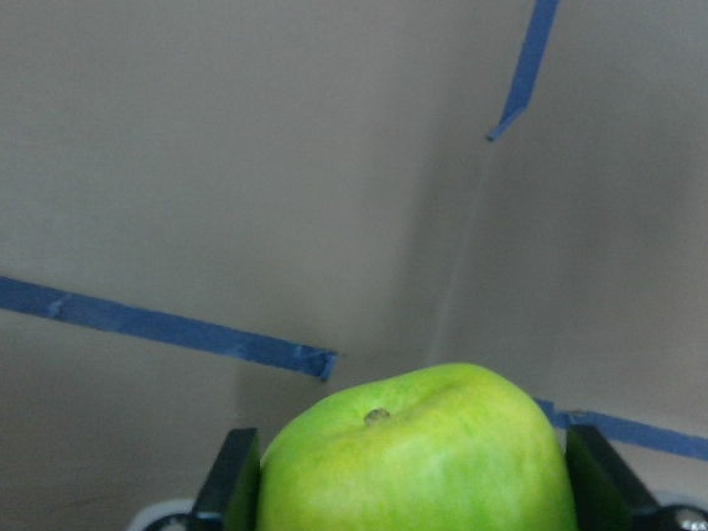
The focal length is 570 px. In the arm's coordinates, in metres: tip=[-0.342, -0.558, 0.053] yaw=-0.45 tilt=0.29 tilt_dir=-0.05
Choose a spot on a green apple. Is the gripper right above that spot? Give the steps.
Green apple: pixel (444, 448)
Where the gripper would land: (409, 445)
Error right in the image ~ -0.004 m
Error up in the image ~ 0.013 m
Image right, in the arm's axes = (cos(yaw), sin(yaw)) = (cos(-0.45), sin(-0.45)) = (0.900, -0.435)
Image up, in the arm's axes = (-sin(yaw), cos(yaw)) = (0.435, 0.900)
Move = error right * image right + error up * image up = -0.004 * (0.900, -0.435) + 0.013 * (0.435, 0.900) = (0.002, 0.013) m
Goal = tip + move = (-0.342, -0.558) + (0.002, 0.013) = (-0.340, -0.545) m
Distance to move = sqrt(0.002**2 + 0.013**2) = 0.013 m
Lined up (within 0.02 m)? 0.013 < 0.02, so yes
